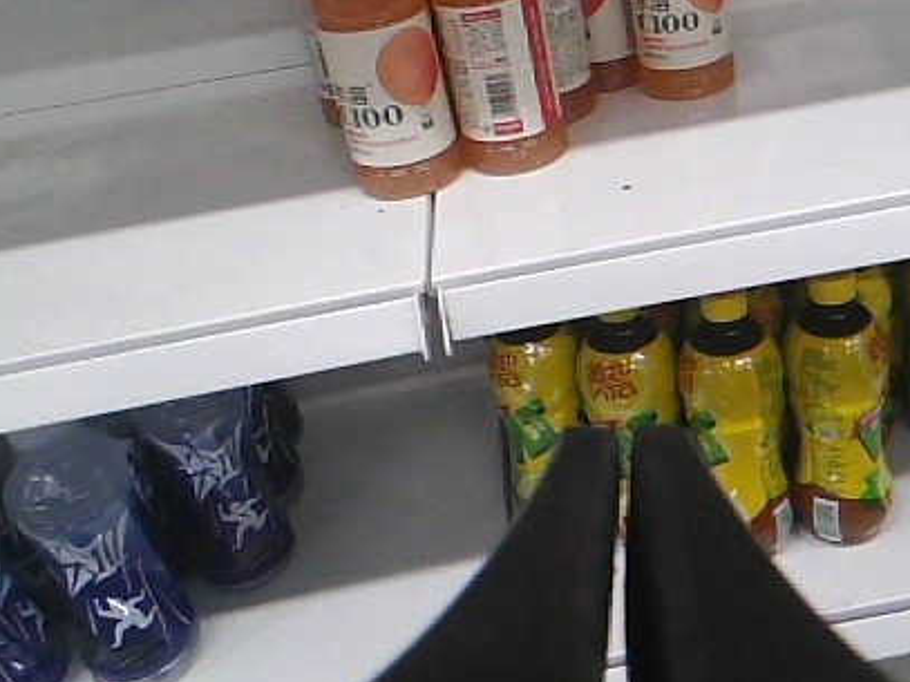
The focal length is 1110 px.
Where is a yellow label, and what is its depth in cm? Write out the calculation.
Pixel: (533, 376)
Opposite edges: (504, 421), (577, 409)
Size in the image = √((577 − 504)² + (421 − 409)²) = 74 px
True size ≈ 5.1 cm
Depth = focal length × true size ÷ size in the image = 1110 × 5.1 ÷ 74 = 76.5 cm
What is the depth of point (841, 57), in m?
0.755
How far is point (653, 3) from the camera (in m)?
0.703
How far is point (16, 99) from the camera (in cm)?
82.8
